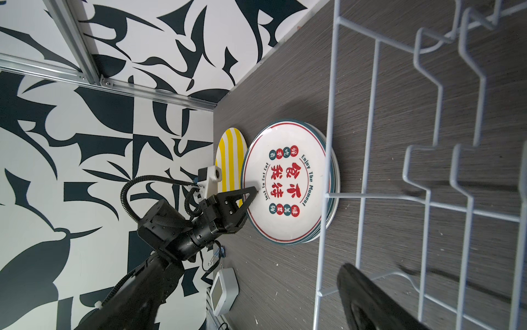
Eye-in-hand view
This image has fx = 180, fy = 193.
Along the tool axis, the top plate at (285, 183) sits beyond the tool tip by 9.0 inches.
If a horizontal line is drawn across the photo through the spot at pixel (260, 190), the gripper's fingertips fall below it.
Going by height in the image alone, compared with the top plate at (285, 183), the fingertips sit lower.
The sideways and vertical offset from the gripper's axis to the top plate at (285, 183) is 2.0 inches to the right and 3.5 inches down.
